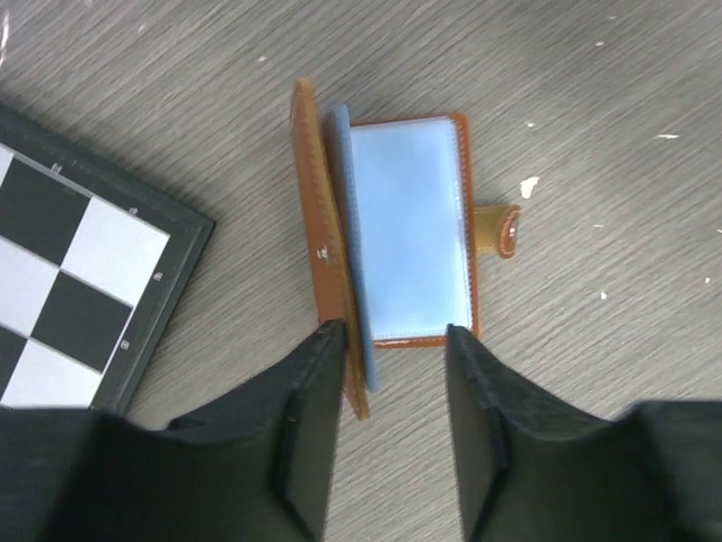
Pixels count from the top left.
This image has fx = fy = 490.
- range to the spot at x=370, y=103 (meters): 0.216
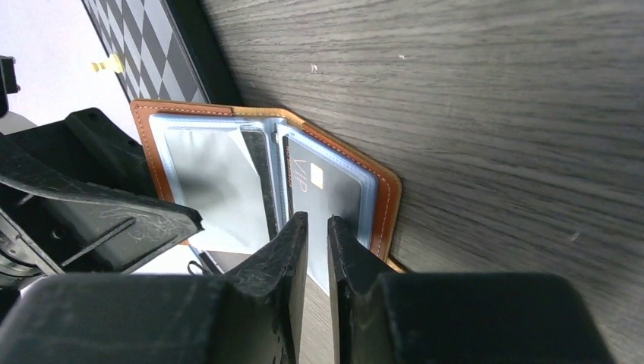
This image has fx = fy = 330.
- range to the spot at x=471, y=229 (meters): 0.102
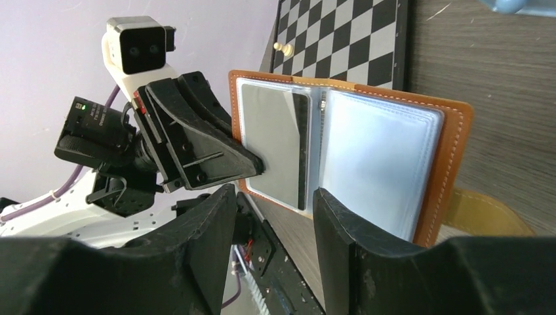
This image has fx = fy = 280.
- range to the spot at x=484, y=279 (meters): 0.032
